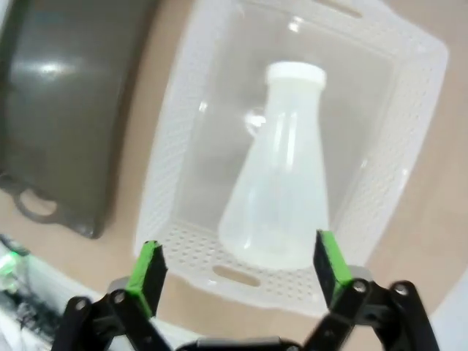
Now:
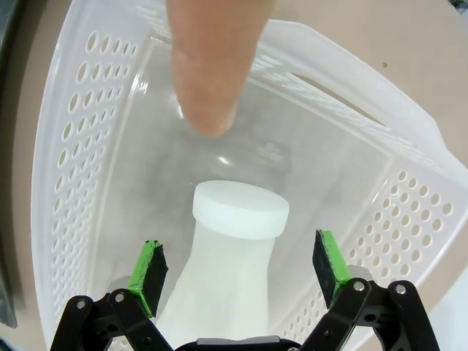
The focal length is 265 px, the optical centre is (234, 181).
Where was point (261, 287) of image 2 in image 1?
[311, 125]
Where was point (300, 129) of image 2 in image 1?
[324, 45]
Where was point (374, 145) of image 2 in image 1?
[377, 54]
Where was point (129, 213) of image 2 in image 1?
[221, 107]
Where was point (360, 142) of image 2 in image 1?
[366, 52]
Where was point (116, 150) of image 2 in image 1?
[215, 64]
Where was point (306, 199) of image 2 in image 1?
[339, 92]
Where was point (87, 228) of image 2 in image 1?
[191, 116]
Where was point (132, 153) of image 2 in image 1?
[225, 65]
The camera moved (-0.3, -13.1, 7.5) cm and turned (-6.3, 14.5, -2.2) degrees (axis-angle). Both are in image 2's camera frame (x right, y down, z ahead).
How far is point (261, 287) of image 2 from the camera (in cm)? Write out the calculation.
Same point in image 1: (311, 125)
Lens distortion: too large to triangulate
Depth by eye ≈ 14.3 cm
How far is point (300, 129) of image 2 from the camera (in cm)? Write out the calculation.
Same point in image 1: (324, 45)
Lens distortion: too large to triangulate
Depth by eye ≈ 16.1 cm
